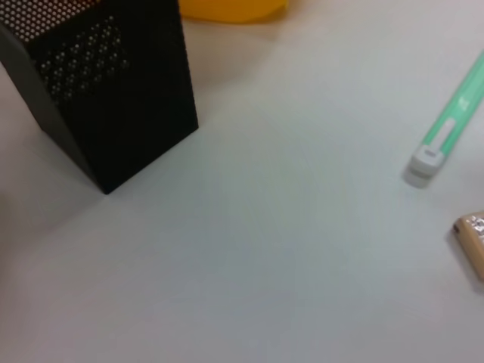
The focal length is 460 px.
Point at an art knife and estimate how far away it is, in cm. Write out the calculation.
Position in the image: (451, 124)
Edge pixels: (444, 108), (467, 123)
Size in pixels = √((467 - 444)² + (123 - 108)²) = 27 px
Actual size ≈ 1.5 cm
Distance from the camera = focal length · actual size / size in pixels = 460 · 1.5 / 27 = 25.6 cm
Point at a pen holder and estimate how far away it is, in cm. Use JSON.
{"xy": [113, 91], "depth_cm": 21.3}
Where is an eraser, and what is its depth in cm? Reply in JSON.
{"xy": [473, 235], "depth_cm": 22.7}
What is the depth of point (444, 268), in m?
0.231
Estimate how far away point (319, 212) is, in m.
0.250
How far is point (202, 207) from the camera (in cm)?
25.4
